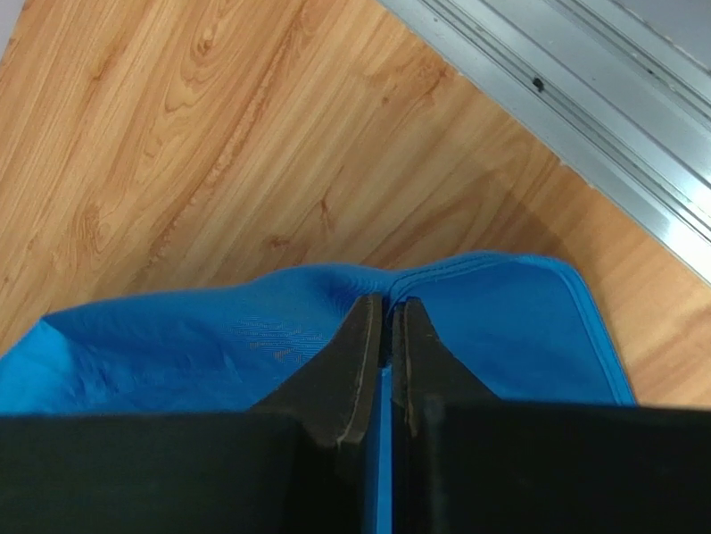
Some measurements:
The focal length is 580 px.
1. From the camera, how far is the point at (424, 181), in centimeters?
It's roughly 29.2 centimeters from the lens.
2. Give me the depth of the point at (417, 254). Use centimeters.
30.0 centimeters or so.
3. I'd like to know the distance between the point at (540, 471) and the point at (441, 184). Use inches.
Close to 10.4 inches.
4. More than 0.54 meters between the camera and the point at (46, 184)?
no
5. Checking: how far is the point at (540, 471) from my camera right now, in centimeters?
3.2 centimeters.
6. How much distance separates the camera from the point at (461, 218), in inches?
Depth: 11.3 inches.
